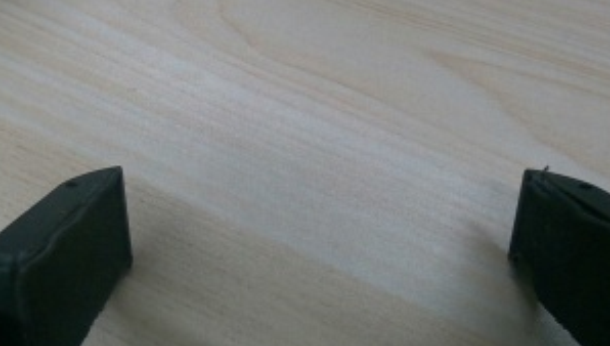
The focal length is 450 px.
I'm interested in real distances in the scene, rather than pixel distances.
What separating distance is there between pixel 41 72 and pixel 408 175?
106 mm

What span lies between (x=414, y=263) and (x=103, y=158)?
80 mm

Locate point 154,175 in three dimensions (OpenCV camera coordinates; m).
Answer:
(-0.038, 0.001, 0.110)

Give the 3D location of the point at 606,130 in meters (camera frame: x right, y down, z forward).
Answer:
(0.080, -0.012, 0.122)

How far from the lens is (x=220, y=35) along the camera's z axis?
13.1 cm

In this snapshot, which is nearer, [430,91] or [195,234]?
[195,234]

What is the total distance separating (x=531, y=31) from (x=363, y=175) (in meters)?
0.074

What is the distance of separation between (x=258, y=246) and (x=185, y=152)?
32mm

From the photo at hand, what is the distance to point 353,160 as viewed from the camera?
11.4cm

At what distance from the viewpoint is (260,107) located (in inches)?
4.74

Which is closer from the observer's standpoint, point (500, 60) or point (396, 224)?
point (396, 224)

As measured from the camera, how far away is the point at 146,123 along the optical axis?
0.381ft

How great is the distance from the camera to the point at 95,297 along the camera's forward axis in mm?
73

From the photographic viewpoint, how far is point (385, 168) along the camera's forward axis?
0.114m

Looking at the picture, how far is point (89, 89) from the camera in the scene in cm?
12.0

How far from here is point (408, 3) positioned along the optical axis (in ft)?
0.461

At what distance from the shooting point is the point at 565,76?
0.130m

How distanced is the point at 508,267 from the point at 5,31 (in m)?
0.153

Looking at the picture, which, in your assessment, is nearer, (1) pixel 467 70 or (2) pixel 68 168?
(2) pixel 68 168

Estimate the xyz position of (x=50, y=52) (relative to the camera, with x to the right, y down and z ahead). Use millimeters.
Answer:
(-75, -36, 126)

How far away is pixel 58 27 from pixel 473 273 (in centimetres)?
13.4
